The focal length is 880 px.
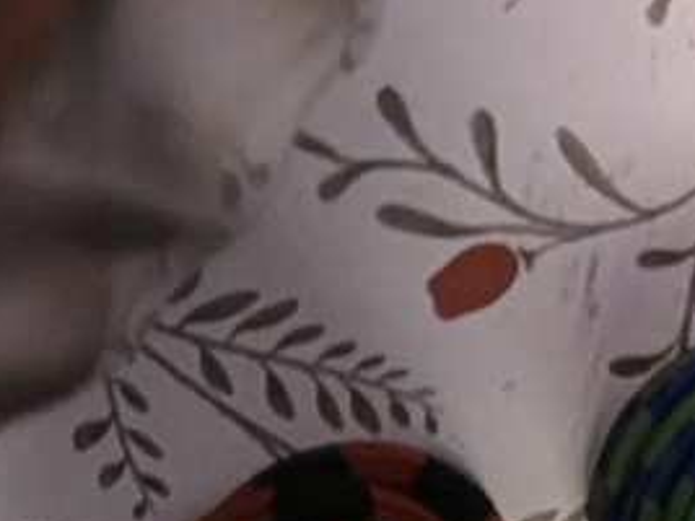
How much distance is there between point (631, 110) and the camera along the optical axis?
9.8 centimetres

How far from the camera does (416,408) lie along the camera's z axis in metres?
0.10

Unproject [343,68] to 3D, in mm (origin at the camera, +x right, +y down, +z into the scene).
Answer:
(0, -20, 92)

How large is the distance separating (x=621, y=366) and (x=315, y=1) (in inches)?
2.19

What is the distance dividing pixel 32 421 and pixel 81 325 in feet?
0.04

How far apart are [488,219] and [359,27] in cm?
2.5

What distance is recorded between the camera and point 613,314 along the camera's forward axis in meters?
0.10

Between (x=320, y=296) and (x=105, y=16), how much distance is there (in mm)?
37

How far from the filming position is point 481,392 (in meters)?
0.10

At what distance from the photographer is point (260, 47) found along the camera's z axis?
0.09 meters

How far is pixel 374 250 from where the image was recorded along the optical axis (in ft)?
0.31

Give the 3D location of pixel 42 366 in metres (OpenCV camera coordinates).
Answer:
(-0.033, 0.012, 0.091)

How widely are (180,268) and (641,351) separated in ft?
0.18

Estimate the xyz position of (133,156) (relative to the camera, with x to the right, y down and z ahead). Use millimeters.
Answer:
(-22, -11, 90)

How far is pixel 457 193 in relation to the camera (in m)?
0.10

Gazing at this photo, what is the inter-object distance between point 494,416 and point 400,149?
0.107 ft

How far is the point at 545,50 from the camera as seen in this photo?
0.10m

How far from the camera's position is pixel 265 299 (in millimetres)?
95
